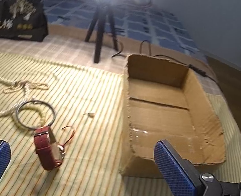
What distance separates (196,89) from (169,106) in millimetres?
78

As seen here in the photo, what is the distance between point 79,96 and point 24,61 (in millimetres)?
190

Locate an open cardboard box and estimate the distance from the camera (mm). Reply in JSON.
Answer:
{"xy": [166, 107], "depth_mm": 366}

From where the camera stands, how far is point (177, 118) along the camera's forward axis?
350 mm

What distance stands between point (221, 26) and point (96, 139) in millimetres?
1880

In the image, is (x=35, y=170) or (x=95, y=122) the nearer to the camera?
(x=35, y=170)

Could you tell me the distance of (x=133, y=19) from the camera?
36.40 inches

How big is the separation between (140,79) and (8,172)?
344mm

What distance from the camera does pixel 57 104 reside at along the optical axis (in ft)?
1.01

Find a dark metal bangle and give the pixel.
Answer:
(36, 114)

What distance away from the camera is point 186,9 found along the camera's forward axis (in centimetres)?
146.8

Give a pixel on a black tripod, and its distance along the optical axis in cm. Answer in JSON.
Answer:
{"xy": [99, 34], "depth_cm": 44.0}

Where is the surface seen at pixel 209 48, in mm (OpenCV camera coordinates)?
(1031, -525, 1684)

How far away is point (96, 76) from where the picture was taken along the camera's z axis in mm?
393

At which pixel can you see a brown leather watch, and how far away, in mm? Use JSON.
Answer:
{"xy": [48, 150], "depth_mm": 187}

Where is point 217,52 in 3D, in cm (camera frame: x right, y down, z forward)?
(114.4, -49.1, 169.4)

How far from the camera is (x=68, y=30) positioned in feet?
1.90

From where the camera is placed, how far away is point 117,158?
0.26m

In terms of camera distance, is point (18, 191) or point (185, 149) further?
point (185, 149)

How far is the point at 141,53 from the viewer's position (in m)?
0.55

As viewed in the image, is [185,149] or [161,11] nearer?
[185,149]
